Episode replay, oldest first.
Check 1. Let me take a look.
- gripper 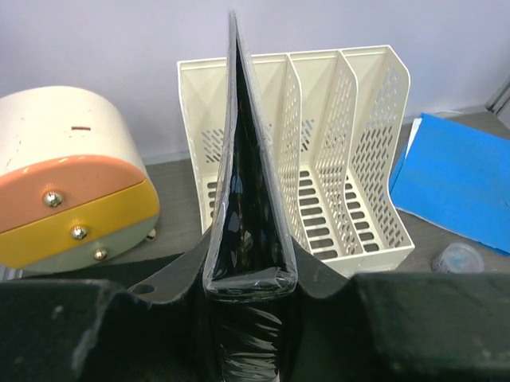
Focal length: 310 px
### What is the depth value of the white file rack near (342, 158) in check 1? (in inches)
20.3 in.

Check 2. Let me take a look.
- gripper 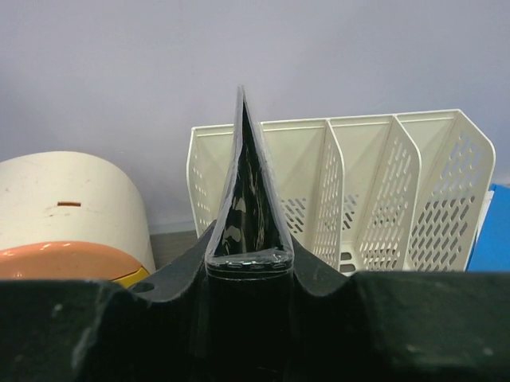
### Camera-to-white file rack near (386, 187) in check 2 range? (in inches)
16.2 in.

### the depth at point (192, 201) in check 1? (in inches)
24.8 in.

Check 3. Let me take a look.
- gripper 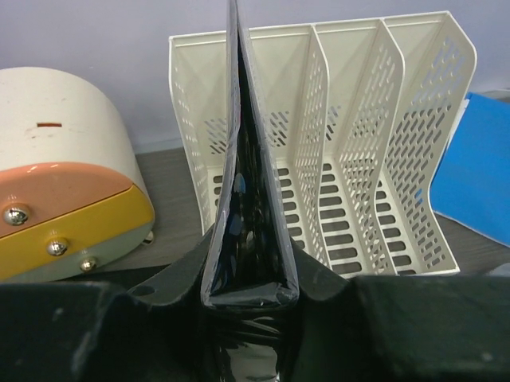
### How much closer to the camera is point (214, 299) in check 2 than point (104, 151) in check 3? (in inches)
10.0 in.

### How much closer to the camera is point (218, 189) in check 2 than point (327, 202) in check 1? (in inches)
7.2 in.

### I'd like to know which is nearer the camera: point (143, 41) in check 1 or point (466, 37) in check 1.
Point (143, 41) in check 1.

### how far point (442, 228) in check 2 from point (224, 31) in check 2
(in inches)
15.5 in.

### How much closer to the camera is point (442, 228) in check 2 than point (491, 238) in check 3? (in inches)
3.0 in.

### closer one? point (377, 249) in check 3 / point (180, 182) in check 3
Point (377, 249) in check 3.

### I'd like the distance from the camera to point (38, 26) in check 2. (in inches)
14.8 in.

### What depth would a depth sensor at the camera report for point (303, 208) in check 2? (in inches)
19.1 in.

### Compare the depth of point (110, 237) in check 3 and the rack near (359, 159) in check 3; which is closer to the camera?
Point (110, 237) in check 3.

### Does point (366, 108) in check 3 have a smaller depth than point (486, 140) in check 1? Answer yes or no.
Yes.

